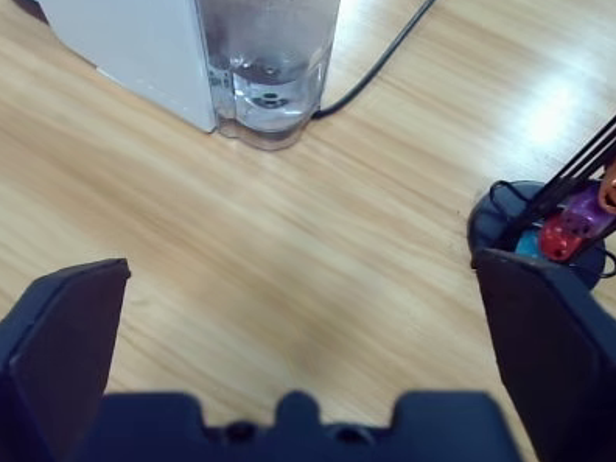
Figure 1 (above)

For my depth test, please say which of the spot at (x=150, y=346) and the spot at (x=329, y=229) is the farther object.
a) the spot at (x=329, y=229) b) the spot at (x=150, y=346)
a)
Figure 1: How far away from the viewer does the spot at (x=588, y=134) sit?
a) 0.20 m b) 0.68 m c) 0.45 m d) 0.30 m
c)
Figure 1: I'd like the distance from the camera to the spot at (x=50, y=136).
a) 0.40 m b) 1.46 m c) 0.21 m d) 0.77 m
a)
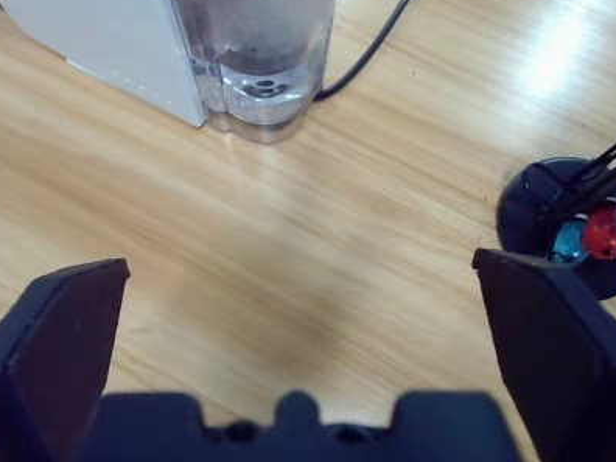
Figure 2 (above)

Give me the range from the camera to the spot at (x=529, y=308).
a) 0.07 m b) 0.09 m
b)
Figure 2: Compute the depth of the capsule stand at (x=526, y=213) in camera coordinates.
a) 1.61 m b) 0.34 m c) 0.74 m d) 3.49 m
b)
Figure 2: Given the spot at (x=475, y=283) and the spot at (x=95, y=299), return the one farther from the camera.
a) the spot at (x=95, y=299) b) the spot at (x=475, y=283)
b)
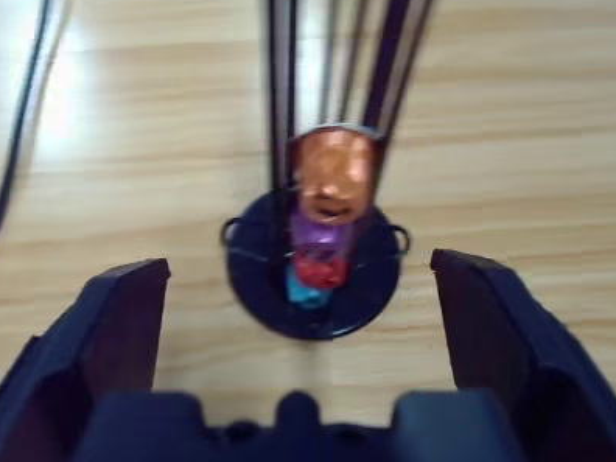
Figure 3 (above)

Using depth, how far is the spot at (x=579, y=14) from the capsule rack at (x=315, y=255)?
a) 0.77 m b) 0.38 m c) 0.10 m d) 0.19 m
b)
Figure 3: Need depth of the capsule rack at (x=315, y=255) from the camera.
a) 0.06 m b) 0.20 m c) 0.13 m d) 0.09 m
b)
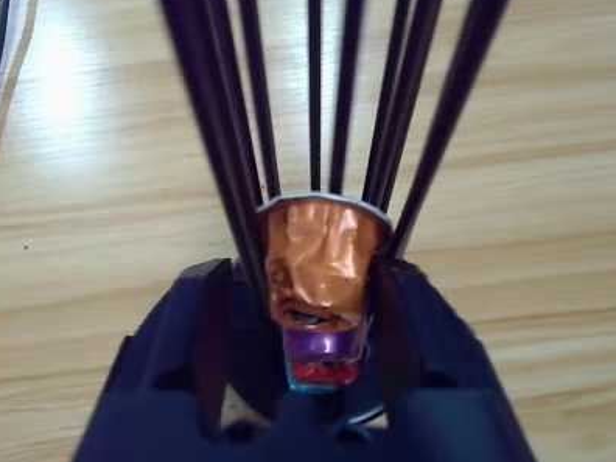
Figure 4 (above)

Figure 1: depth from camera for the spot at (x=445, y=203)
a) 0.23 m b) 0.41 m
b)
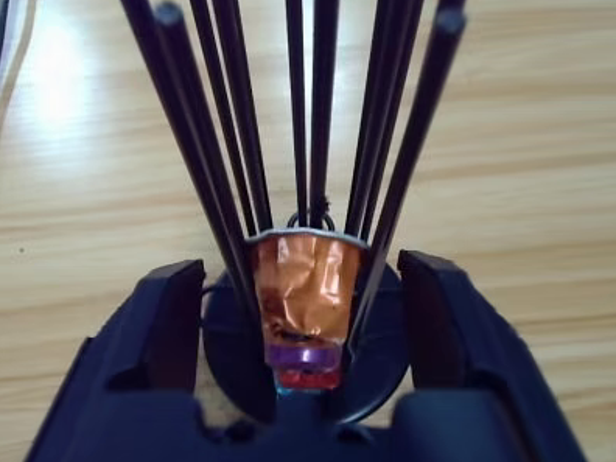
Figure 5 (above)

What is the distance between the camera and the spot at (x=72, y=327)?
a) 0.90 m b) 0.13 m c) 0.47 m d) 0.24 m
d)
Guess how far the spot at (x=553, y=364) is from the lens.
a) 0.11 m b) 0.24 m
b)
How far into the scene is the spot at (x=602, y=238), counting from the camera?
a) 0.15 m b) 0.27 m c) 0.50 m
b)
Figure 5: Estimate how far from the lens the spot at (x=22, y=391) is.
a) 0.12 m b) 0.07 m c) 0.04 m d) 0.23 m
d)
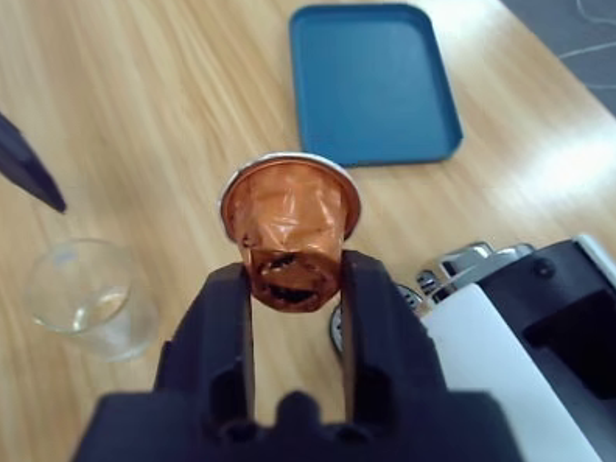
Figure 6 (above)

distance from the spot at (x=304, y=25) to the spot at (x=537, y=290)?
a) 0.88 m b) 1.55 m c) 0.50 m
c)
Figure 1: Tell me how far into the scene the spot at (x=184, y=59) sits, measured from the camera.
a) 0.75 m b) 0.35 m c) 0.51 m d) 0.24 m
b)
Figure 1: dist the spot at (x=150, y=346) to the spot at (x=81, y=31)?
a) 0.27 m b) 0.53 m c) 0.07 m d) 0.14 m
a)
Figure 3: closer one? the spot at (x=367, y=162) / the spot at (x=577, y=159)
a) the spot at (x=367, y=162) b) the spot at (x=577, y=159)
a)
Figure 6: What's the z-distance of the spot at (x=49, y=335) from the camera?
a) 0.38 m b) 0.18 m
a)
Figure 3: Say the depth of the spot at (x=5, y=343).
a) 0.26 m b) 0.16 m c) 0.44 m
a)
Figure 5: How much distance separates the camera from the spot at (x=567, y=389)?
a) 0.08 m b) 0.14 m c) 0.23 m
c)
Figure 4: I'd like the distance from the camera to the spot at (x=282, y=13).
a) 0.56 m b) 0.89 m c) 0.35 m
c)
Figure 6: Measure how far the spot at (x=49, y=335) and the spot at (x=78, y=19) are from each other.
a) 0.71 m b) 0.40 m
b)
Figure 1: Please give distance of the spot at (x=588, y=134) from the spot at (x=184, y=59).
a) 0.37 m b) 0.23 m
a)
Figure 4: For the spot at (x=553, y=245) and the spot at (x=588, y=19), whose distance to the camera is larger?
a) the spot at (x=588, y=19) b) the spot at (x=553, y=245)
a)
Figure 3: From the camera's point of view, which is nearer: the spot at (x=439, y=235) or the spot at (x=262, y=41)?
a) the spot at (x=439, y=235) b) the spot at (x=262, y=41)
a)
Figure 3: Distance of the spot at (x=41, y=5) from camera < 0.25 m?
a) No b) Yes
a)
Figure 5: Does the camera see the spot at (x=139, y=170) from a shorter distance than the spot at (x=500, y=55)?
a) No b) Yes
b)
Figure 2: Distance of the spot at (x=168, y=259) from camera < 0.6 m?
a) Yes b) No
a)
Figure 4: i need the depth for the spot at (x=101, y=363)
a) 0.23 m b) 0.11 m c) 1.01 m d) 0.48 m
a)
